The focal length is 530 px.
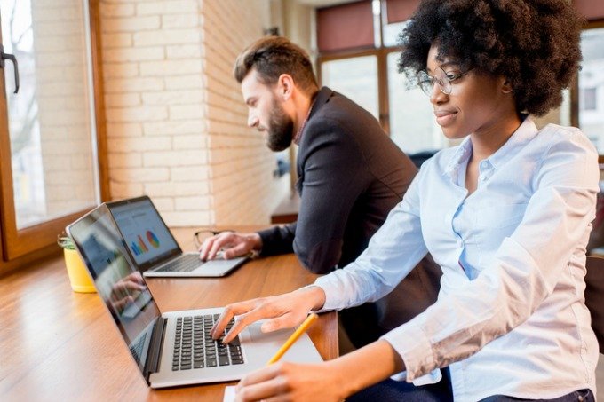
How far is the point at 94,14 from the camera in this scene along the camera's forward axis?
2305 millimetres

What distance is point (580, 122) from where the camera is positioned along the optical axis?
217 inches

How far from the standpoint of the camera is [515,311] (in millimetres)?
781

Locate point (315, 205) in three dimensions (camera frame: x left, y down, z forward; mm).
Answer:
(-39, 12, 1493)

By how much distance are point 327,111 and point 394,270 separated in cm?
59

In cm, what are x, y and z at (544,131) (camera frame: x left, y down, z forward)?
(-45, -13, 99)

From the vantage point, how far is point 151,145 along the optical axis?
241cm

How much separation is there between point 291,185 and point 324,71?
61.3 inches

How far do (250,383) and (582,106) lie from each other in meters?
5.79

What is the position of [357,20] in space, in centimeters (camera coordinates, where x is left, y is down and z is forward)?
(-65, -212, 623)

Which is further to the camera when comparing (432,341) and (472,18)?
(472,18)

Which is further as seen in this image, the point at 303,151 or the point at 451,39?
the point at 303,151

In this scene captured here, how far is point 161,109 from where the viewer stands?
2.38 meters

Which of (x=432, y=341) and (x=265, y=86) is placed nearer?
(x=432, y=341)

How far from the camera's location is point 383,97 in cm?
625

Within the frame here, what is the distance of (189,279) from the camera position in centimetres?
144

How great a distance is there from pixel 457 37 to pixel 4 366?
1.01 meters

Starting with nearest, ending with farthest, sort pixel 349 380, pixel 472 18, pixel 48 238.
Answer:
pixel 349 380
pixel 472 18
pixel 48 238

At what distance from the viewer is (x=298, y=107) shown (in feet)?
6.30

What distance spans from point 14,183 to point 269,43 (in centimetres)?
98

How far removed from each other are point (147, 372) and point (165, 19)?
1887mm

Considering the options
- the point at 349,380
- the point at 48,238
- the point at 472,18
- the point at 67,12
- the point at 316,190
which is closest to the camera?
the point at 349,380

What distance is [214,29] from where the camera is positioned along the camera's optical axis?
2.54 metres
